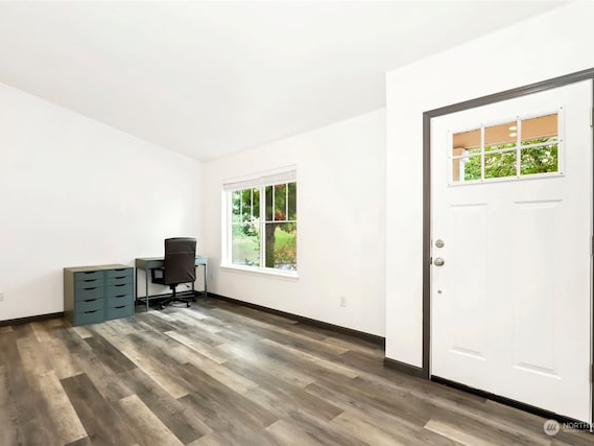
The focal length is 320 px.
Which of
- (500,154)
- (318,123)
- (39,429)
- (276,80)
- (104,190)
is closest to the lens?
(39,429)

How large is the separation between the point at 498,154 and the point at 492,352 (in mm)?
1395

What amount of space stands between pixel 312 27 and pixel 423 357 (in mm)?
2702

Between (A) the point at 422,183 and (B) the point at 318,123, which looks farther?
(B) the point at 318,123

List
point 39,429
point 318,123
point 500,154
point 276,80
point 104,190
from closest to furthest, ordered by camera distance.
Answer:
point 39,429 → point 500,154 → point 276,80 → point 318,123 → point 104,190

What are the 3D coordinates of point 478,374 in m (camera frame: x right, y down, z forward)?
(1.30, 1.09, 2.34)

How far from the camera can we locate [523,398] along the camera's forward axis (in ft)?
7.05

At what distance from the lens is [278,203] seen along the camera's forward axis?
467 centimetres

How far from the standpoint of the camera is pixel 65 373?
260 centimetres

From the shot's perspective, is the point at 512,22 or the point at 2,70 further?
the point at 2,70

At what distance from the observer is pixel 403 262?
108 inches

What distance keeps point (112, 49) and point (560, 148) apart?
3705mm

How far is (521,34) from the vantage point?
2.18m

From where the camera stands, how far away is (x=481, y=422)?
78.3 inches

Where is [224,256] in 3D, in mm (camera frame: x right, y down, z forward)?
(-1270, 584, 5551)

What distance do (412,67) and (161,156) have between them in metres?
4.27

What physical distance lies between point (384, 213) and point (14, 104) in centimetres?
481

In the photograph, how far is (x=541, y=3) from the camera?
6.66ft

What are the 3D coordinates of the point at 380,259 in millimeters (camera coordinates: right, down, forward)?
(857, 378, 3335)

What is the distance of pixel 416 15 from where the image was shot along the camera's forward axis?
219 cm

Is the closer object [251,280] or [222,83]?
[222,83]

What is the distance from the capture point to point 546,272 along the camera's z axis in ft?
6.87

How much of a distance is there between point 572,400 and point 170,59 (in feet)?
13.2
